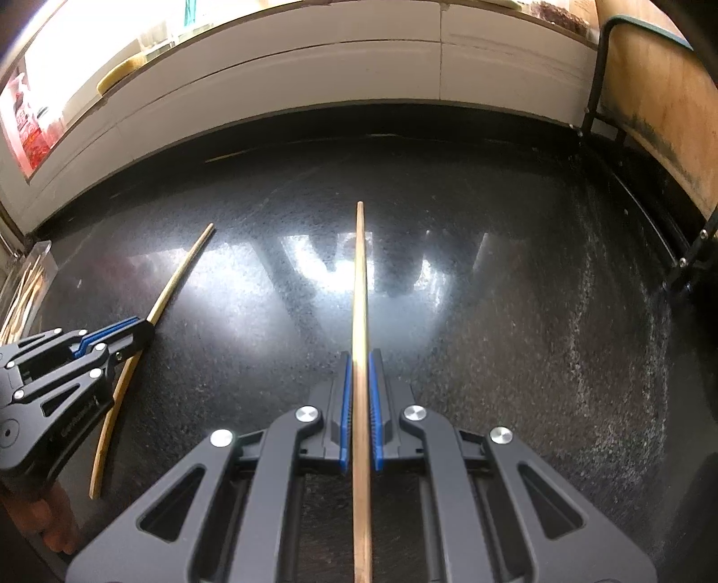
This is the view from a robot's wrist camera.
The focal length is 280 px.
depth reading for the spot at pixel 162,155 = 27.6 cm
additional distance the spot at pixel 478,137 beyond the spot at pixel 479,284 = 10.9 cm
the spot at pixel 331,131 depth (from camera) = 27.2 cm
camera range to the spot at pixel 268,189 = 22.7 cm
distance camera to the spot at pixel 489,112 = 23.7 cm
distance camera to the spot at pixel 206,315 = 15.6 cm
the spot at pixel 331,131 → the spot at pixel 478,137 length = 17.0 cm
